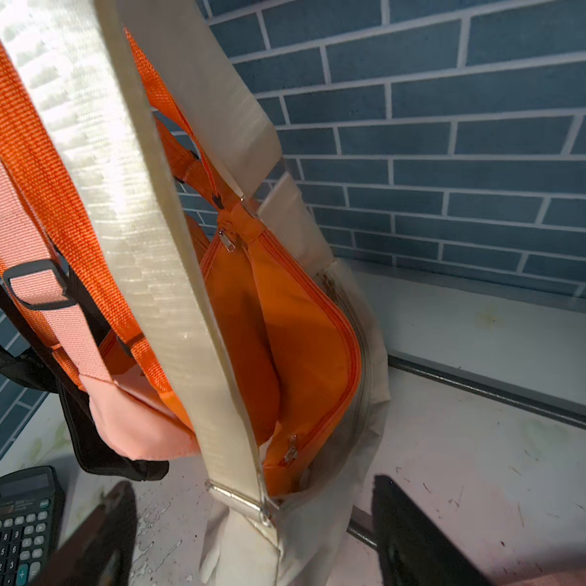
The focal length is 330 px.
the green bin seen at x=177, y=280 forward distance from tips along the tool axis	Not in the image
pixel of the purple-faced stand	No purple-faced stand in this image
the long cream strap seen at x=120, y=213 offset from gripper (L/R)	3.5 cm to the left
